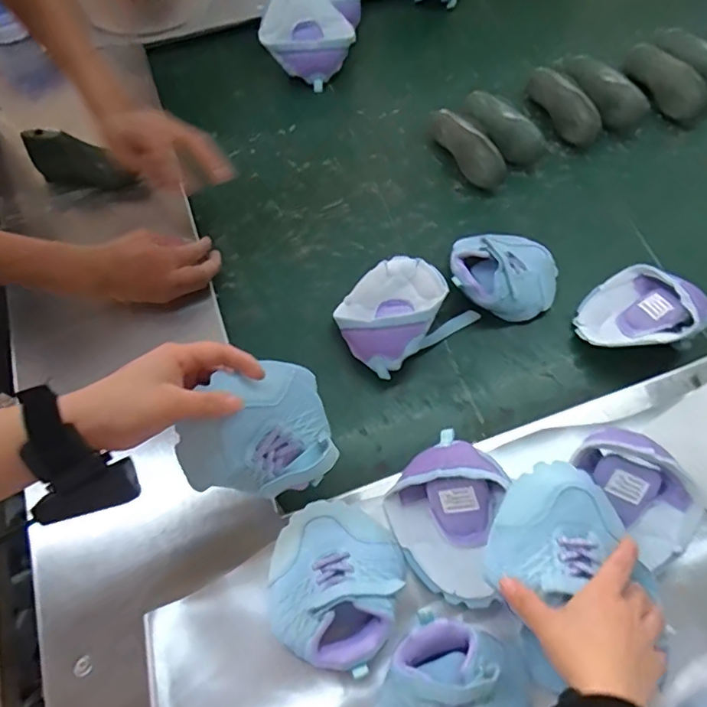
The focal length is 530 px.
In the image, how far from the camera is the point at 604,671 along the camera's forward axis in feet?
1.152

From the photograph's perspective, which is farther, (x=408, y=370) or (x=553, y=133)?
(x=553, y=133)

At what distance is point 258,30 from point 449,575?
2.656 ft

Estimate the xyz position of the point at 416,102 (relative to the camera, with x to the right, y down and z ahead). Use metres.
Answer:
(0.097, -0.384, 0.816)

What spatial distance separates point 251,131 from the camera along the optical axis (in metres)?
0.803

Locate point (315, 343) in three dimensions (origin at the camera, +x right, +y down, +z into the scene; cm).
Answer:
(-4.8, -1.3, 67.0)

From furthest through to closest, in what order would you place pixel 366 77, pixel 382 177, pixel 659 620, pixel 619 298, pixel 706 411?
pixel 366 77 → pixel 382 177 → pixel 619 298 → pixel 706 411 → pixel 659 620

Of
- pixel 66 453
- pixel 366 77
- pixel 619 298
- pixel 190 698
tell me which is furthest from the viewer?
pixel 366 77

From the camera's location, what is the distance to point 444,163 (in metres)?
0.771

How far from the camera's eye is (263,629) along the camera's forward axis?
0.505m

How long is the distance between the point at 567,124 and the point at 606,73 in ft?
0.303

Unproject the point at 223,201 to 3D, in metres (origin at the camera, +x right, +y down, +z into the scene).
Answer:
(-0.184, -0.214, 0.753)

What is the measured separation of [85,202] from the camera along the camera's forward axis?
74.6cm

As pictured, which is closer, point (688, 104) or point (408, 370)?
point (408, 370)

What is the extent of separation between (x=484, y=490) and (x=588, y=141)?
0.538 metres

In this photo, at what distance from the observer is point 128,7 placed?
0.809 m

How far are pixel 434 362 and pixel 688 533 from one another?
303mm

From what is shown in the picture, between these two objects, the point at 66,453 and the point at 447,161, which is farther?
the point at 447,161

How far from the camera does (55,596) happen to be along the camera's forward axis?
548mm

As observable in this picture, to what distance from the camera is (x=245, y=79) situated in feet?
2.792

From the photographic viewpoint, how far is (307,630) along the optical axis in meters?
0.465

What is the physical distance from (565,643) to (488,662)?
0.315ft

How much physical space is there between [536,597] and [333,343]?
0.364 meters
